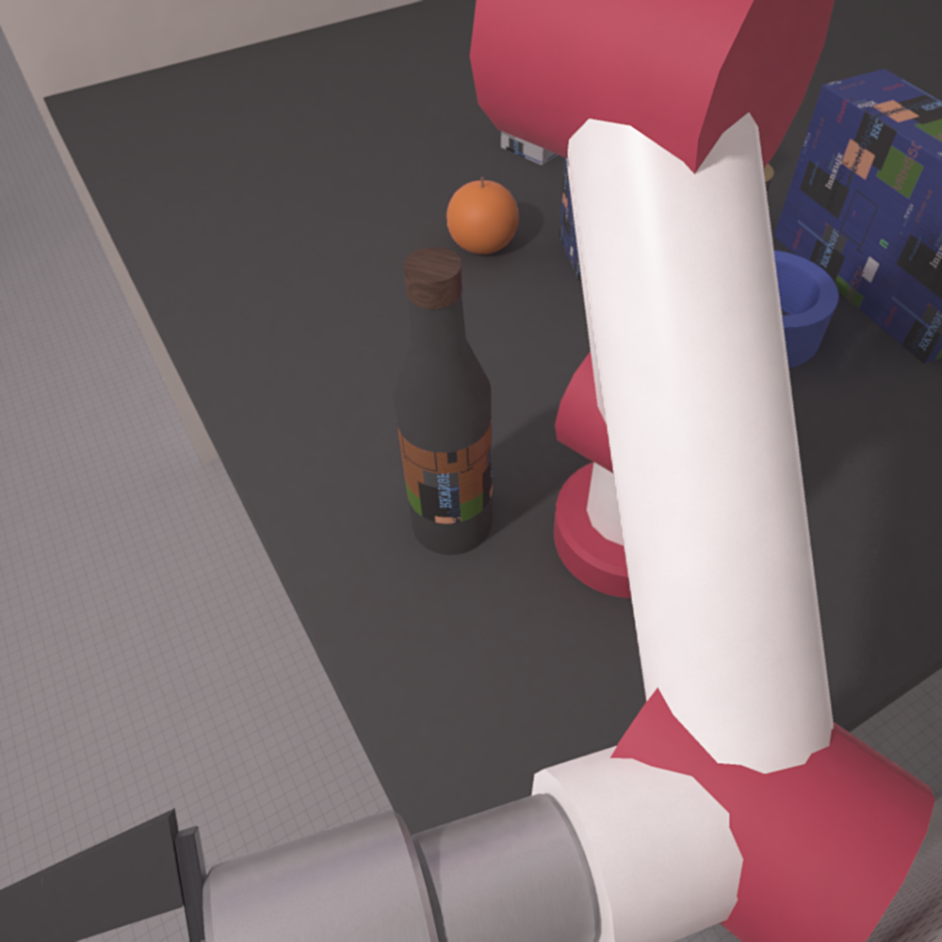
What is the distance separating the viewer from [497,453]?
62.6 centimetres

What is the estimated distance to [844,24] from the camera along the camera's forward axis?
3.630 ft

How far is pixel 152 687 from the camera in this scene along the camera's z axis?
1.31 metres

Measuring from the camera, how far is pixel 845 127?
2.202ft

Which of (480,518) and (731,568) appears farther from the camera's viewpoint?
(480,518)

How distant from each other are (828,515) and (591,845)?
423 mm

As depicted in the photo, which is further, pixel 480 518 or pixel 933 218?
pixel 933 218

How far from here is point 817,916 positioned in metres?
0.23

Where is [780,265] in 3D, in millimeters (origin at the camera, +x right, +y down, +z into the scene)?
(276, -184, 698)

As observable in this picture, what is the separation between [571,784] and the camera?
0.816 ft

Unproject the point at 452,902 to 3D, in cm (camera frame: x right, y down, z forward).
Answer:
(-0.5, 12.4, 22.5)

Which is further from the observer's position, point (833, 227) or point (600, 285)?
point (833, 227)

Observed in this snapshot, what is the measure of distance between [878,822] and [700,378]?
5.65 inches

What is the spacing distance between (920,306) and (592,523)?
1.197ft

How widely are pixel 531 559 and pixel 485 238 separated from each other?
346 mm

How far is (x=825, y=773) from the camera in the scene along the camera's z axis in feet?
0.80

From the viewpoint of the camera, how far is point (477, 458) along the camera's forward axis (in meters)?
0.49
